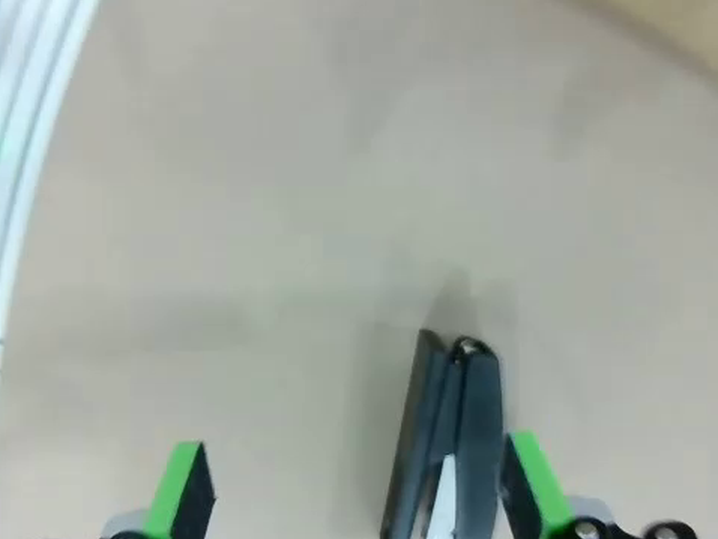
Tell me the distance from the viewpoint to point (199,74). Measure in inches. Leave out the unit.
9.3
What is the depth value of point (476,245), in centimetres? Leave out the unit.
24.6
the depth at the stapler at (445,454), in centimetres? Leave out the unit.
23.4
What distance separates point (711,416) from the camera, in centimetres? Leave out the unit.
25.5
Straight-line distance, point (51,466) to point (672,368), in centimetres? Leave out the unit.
35.1
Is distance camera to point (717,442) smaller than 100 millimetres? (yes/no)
No.
